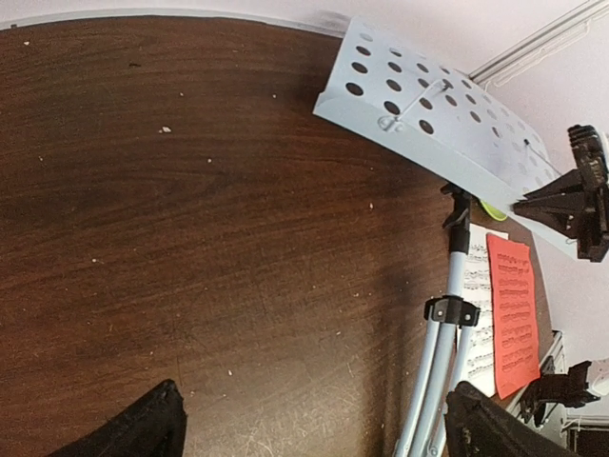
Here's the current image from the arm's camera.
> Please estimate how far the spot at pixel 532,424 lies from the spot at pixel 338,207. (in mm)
The vector from the spot at pixel 532,424 to the spot at pixel 338,207 has a length of 643 mm.
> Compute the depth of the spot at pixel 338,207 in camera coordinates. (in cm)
In camera coordinates, the spot at pixel 338,207 has a depth of 36.5 cm.
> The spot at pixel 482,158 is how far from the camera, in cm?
The spot at pixel 482,158 sits 32.3 cm from the camera.
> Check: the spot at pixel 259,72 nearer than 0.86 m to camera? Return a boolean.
True
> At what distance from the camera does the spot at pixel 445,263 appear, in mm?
In this image, the depth of the spot at pixel 445,263 is roughly 443 mm.
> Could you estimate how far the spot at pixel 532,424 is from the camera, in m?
Looking through the camera, the spot at pixel 532,424 is about 0.503 m away.
